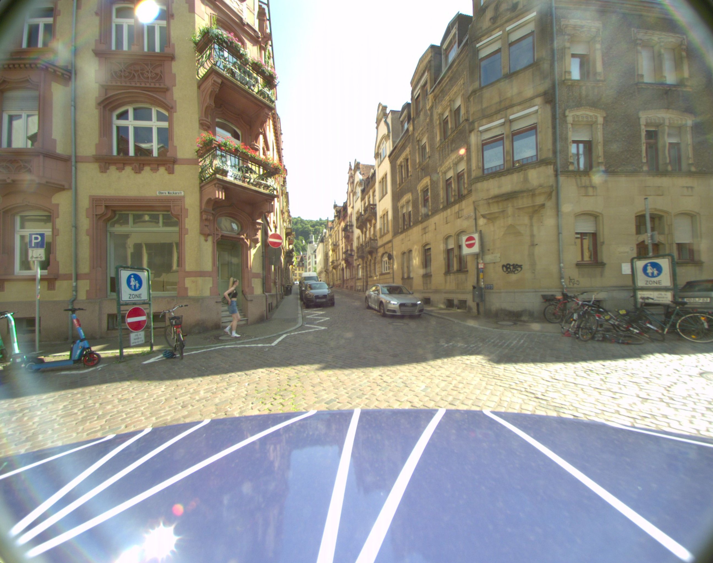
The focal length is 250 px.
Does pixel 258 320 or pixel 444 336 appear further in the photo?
pixel 258 320

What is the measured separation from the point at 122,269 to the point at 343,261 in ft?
113

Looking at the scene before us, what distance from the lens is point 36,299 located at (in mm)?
7685

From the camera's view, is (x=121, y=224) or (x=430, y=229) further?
(x=430, y=229)

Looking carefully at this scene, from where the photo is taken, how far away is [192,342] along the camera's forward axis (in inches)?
295

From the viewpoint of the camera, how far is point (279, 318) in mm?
11246

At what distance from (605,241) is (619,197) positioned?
1746mm

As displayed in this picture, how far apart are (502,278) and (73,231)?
1444cm

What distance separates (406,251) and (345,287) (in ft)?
77.7

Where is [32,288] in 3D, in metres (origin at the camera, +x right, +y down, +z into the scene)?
(-9.97, 0.13, 7.67)

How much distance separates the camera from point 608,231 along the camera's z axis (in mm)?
9296

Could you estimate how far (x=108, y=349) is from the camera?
23.5 feet

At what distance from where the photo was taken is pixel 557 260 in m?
9.11

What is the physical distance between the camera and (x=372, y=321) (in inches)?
427

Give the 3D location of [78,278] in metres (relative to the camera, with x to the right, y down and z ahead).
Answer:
(-8.70, -0.19, 7.80)

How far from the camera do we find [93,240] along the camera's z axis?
787 centimetres

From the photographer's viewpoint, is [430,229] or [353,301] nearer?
[430,229]

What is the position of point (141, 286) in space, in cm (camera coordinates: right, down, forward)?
(-536, 4, 620)

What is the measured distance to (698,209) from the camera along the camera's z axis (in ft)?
31.6

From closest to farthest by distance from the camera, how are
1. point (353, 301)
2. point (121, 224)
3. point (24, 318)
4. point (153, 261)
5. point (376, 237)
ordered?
point (24, 318)
point (121, 224)
point (153, 261)
point (353, 301)
point (376, 237)

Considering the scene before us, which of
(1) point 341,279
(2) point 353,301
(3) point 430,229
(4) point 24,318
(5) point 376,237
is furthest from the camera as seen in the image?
(1) point 341,279

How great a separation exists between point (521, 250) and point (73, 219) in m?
14.9

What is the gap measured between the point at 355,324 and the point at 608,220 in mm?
10233
